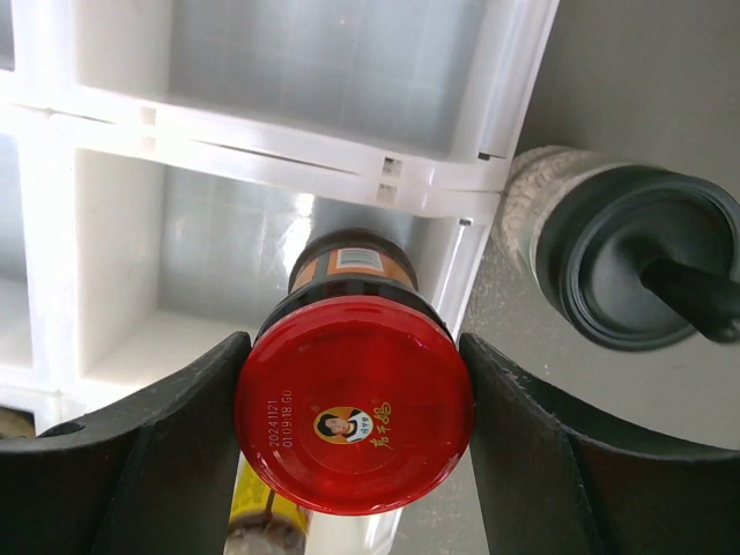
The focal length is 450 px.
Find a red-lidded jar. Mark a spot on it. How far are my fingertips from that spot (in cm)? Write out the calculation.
Where the fingertips would meet: pixel (358, 343), depth ≈ 14.9 cm
Red-lidded jar: pixel (353, 411), depth ≈ 11.8 cm
Ahead = object depth - fingertip depth = 11.8 - 14.9 = -3.1 cm
Right of the fingertips ≈ -0.1 cm
Down from the fingertips ≈ 1.4 cm
Distance = √(ahead² + right² + down²) = √((-3.1)² + (-0.1)² + 1.4²) = 3.4 cm
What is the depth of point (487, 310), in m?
0.27
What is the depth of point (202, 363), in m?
0.11
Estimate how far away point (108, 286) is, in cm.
20.4
